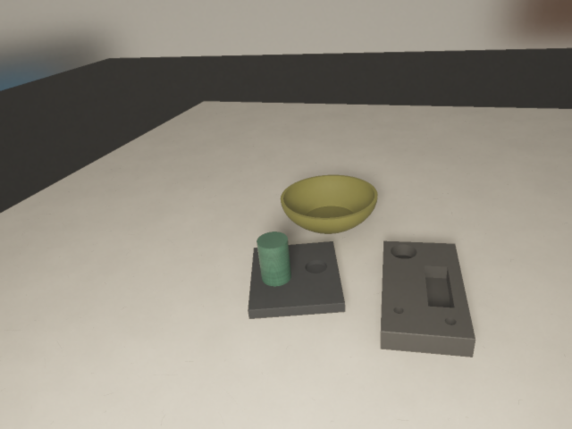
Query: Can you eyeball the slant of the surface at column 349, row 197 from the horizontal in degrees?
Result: Around 46 deg
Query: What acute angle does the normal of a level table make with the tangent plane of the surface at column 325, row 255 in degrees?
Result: Around 90 deg
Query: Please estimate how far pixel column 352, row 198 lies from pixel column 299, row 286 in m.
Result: Around 0.158 meters
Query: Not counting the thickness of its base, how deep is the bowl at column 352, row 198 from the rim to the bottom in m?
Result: Around 0.029 meters
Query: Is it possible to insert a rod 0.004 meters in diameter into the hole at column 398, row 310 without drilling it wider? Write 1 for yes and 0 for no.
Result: 1
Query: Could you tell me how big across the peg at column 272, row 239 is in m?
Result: Around 0.026 meters
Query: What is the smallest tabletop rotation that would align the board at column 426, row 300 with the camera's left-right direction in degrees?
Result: Around 78 deg
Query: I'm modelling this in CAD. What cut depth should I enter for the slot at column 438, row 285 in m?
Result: Around 0.012 meters
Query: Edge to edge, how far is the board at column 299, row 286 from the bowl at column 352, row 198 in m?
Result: Around 0.010 meters
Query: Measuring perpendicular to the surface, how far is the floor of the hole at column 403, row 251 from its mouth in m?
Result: Around 0.012 meters
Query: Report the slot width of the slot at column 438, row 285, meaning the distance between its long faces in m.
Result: Around 0.019 meters
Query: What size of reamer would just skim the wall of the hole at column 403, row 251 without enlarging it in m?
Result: Around 0.023 meters
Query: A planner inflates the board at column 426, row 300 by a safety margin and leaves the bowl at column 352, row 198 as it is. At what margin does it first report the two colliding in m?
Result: Around 0.034 meters
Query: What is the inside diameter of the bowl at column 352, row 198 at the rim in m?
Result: Around 0.096 meters
